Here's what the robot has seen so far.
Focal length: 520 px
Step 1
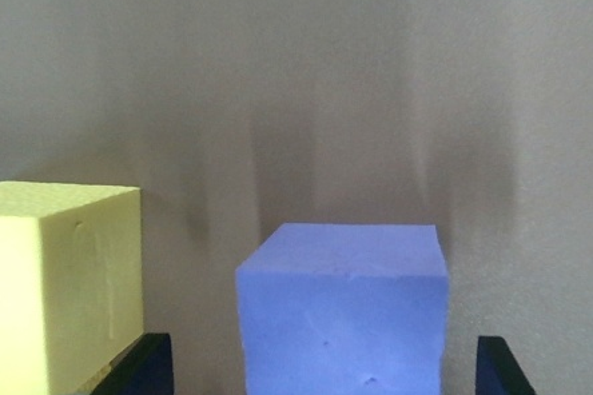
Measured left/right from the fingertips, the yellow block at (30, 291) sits 8.7cm to the left.
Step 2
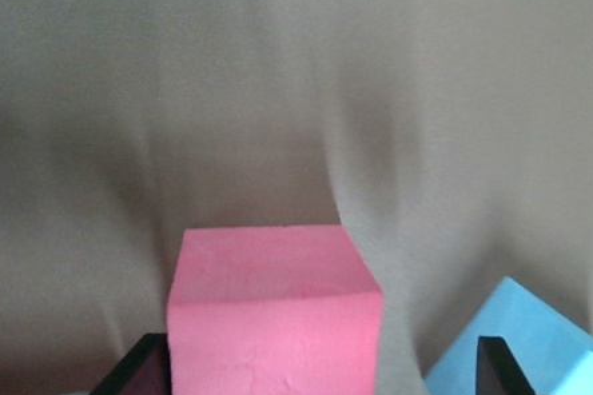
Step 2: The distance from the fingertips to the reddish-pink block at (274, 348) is 3.2cm.
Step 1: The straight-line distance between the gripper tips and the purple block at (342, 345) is 3.0cm.
